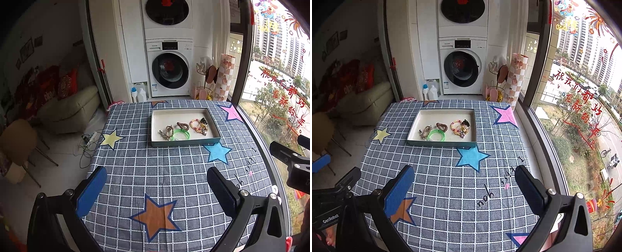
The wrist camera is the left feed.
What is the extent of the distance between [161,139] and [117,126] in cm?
24.5

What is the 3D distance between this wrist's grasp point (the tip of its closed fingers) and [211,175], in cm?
6.1

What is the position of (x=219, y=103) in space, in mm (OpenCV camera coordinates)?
(402, -188, 673)

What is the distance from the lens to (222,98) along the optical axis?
1.20 meters

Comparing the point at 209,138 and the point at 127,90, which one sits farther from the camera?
the point at 127,90

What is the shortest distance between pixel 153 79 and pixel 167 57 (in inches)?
15.17

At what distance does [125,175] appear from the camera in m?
0.41

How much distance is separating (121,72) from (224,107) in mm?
1091

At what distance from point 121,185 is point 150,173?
0.11 metres

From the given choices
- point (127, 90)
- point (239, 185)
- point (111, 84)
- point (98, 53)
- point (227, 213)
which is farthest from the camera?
point (127, 90)

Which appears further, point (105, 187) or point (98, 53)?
point (98, 53)

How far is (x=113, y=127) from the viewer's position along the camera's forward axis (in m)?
0.59

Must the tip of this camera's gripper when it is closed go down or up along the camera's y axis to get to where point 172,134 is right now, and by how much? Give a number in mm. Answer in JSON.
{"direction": "up", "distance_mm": 28}

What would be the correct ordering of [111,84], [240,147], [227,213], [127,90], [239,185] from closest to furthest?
[227,213]
[239,185]
[240,147]
[111,84]
[127,90]

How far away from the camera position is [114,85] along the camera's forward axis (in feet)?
4.12

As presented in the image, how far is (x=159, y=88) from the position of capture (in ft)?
5.41

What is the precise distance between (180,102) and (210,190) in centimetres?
51.5

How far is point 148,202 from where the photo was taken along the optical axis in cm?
33.7

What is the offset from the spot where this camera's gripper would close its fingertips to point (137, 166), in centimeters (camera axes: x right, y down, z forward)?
(-7.0, 9.2, 30.2)

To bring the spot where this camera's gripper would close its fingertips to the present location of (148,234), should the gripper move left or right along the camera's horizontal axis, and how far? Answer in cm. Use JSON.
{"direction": "left", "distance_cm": 2.3}

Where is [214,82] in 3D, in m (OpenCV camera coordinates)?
(0.763, -0.645, 1.333)

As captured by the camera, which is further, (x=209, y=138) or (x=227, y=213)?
(x=209, y=138)

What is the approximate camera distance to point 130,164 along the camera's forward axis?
440 millimetres

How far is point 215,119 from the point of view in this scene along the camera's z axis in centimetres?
57.2

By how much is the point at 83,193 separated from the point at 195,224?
353mm

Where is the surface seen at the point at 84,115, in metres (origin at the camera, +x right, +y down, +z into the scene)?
(-0.773, -0.192, 1.125)

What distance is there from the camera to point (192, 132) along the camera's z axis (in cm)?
52.1
